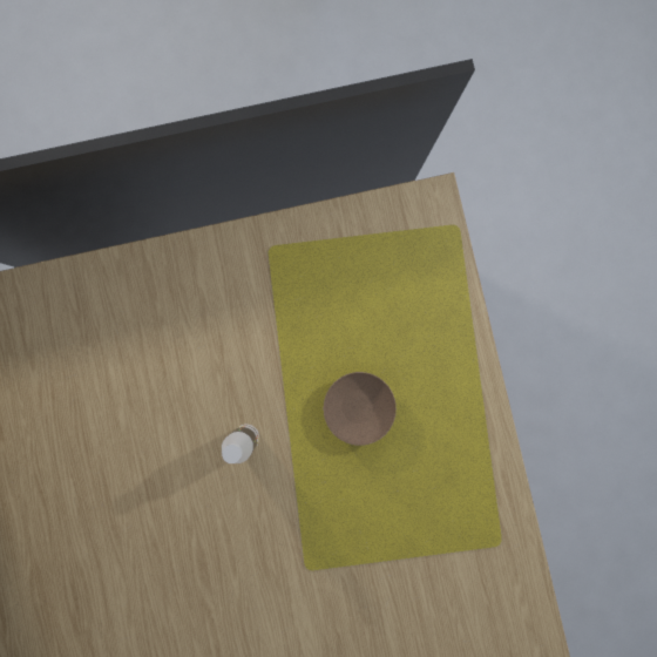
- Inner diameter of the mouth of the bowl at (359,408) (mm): 132
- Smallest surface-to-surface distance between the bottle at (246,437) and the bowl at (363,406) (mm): 130
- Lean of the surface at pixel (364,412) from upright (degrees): 90
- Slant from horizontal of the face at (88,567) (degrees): 0
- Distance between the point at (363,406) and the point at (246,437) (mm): 234
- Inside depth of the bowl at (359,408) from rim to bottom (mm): 32
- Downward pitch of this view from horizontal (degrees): 87
